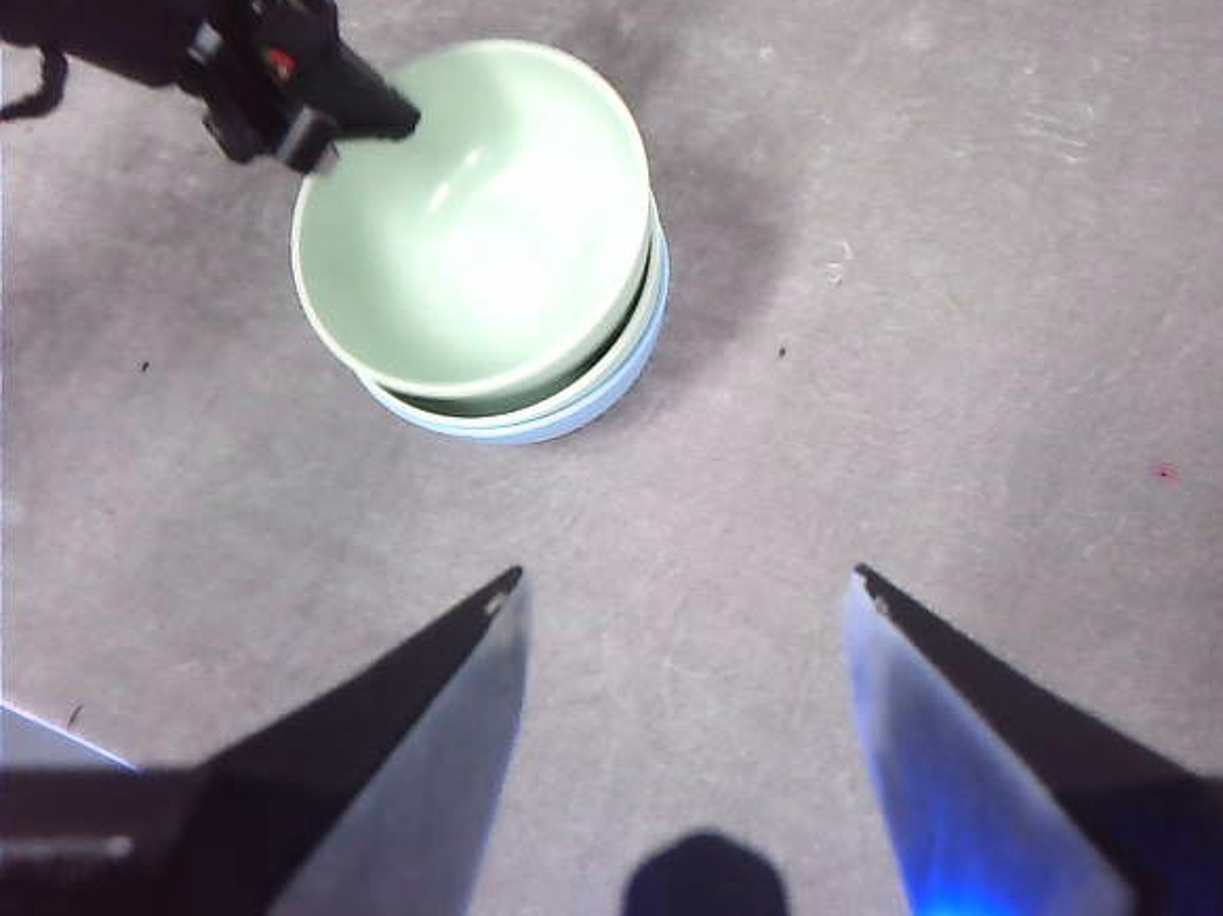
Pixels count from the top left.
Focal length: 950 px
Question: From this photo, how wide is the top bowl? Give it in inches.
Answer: Just about 4.9 inches.

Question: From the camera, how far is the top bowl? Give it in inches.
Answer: That's 15.3 inches.

